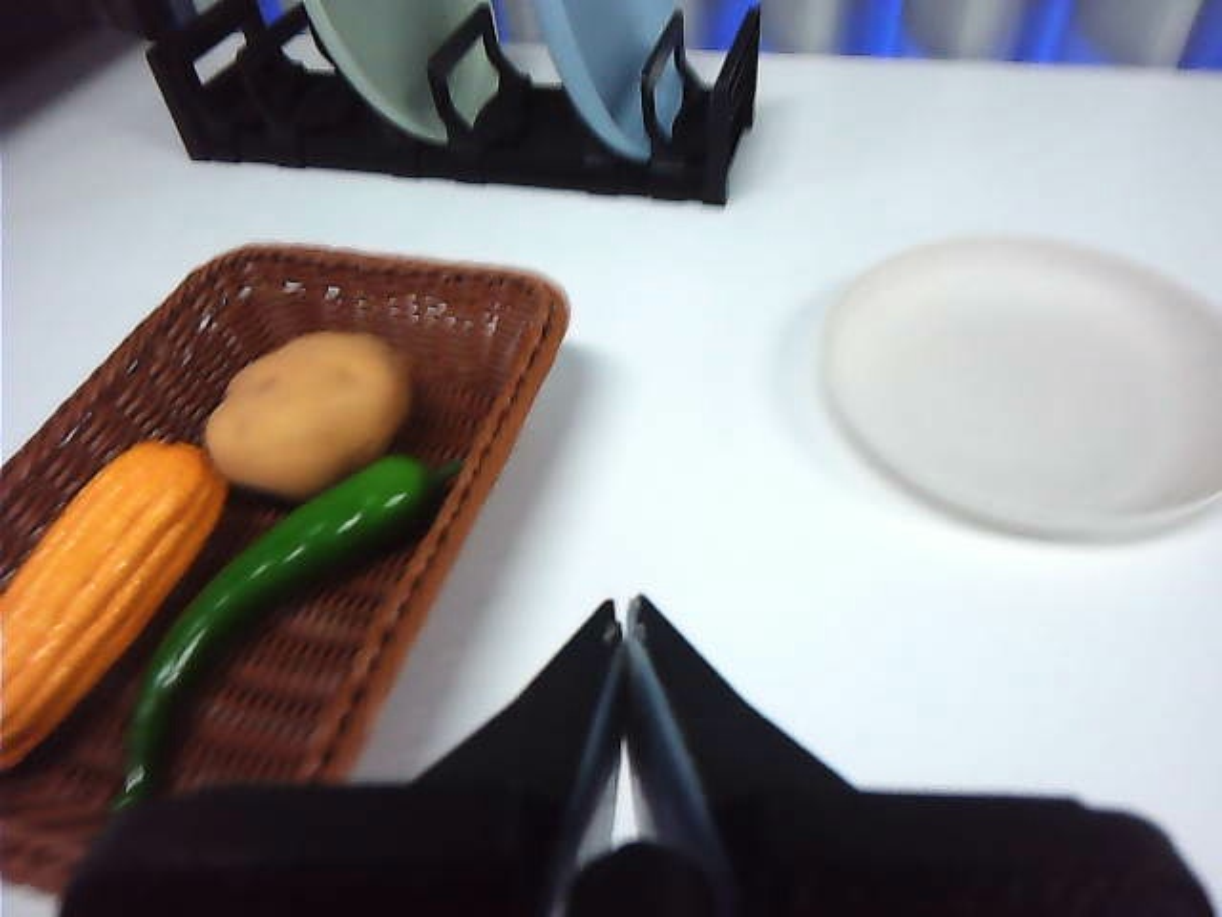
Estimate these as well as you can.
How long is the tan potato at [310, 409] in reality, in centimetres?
About 8.8 cm, I think.
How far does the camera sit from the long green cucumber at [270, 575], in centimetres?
About 32.8 cm.
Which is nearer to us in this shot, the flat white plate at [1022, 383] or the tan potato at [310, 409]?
The tan potato.
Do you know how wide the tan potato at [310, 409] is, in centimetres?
Probably around 6.3 cm.
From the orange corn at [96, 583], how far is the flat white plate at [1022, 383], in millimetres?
Somewhere around 413 mm.
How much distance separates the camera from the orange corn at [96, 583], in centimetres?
Roughly 30.7 cm from the viewpoint.
